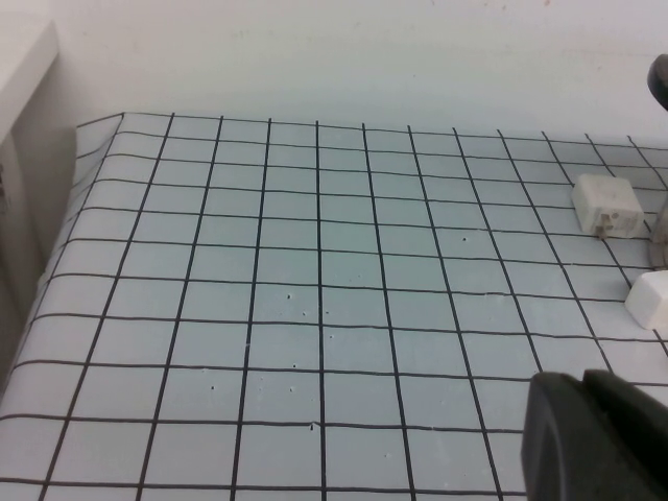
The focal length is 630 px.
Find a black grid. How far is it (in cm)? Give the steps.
Location: (400, 370)
Opposite edges: (37, 306), (590, 312)
Span in the image = sqrt((590 - 37)**2 + (312 - 306)**2) = 553 px
True span ~ 40.8 cm
Distance = focal length * true span / span in the image = 630 * 40.8 / 553 = 46.5 cm
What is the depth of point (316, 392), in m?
0.401
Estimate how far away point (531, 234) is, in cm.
56.2
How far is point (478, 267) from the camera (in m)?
0.517
